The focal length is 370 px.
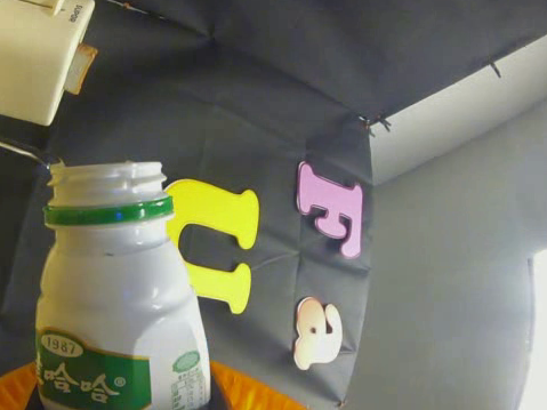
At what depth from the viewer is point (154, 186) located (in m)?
0.097

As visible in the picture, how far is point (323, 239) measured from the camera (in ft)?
4.447

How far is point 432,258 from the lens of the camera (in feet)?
7.756

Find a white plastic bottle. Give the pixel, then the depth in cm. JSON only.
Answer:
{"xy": [121, 339], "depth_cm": 8.3}

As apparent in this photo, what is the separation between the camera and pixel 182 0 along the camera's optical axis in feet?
3.535

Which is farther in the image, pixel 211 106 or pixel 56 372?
pixel 211 106

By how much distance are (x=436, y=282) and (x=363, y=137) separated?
1.204 metres

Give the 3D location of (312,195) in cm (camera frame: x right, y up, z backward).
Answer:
(14.7, 3.8, -138.8)

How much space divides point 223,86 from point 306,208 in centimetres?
57.0

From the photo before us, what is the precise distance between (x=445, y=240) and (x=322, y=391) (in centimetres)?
164.5

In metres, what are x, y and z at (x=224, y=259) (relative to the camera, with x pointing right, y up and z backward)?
(-0.131, -0.171, -1.012)

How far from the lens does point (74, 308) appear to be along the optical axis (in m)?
0.082

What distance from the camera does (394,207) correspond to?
2700mm

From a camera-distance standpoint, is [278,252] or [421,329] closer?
[278,252]

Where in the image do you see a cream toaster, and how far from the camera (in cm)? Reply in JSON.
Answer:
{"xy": [19, 48], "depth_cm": 48.5}

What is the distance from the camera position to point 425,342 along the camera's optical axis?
215.2cm

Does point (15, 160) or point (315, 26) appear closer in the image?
point (15, 160)

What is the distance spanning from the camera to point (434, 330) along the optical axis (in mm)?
2149

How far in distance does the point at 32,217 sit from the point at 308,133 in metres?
1.131
